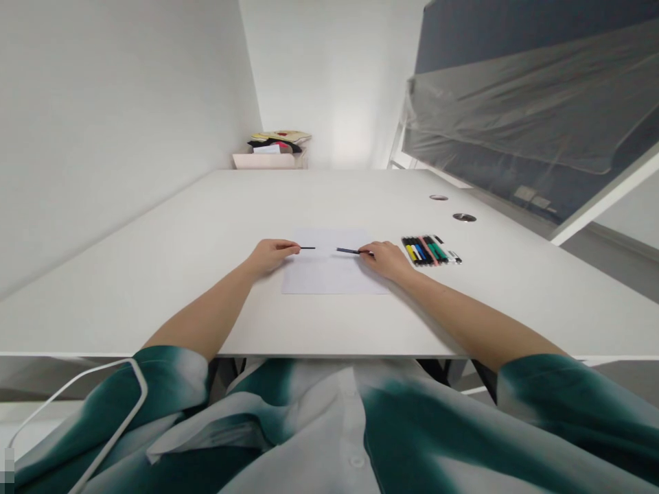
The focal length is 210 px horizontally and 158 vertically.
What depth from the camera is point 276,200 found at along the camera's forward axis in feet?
2.755

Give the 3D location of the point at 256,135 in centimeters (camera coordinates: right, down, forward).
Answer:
(-61.1, -124.1, 177.3)

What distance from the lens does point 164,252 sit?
0.511 m

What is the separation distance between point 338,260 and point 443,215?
0.475 m

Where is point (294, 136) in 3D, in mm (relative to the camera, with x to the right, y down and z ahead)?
(-305, -1292, 1874)

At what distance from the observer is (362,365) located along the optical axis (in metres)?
0.358

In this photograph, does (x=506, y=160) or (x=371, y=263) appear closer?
(x=371, y=263)

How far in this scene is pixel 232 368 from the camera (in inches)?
19.29

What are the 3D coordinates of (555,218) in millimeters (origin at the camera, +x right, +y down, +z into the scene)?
(720, -122, 724)

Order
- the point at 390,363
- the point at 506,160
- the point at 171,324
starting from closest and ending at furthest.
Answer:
1. the point at 171,324
2. the point at 390,363
3. the point at 506,160

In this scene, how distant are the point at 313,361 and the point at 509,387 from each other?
260 millimetres

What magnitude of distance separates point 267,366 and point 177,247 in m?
0.425

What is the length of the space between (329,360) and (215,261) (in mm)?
364

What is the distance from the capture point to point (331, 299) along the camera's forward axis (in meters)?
0.404

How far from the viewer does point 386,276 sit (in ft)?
1.353

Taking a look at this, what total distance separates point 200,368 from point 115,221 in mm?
704

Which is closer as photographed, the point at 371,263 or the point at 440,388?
the point at 440,388

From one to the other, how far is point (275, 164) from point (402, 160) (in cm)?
103.2

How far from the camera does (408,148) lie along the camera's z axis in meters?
1.855

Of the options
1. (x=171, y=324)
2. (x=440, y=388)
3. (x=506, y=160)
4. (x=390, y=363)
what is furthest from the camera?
(x=506, y=160)

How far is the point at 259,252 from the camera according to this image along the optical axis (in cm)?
41.4

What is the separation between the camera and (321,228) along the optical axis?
646 millimetres

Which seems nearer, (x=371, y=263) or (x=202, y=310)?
(x=202, y=310)
